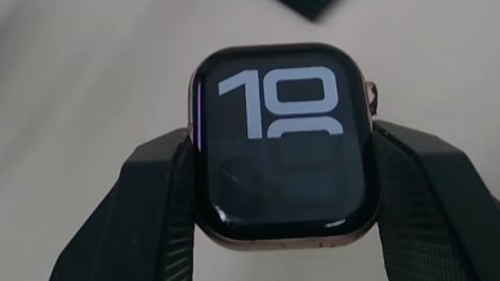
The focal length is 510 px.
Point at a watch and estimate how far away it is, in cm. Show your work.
Pixel: (277, 114)
Endpoints: (195, 148), (372, 143)
Size in the image = √((372 - 195)² + (148 - 143)²) = 177 px
Physical size ≈ 3.2 cm
Distance = focal length × physical size / size in the image = 510 × 3.2 / 177 = 9.2 cm
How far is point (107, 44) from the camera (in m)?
0.265
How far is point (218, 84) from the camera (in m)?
0.099
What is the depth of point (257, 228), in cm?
8.6
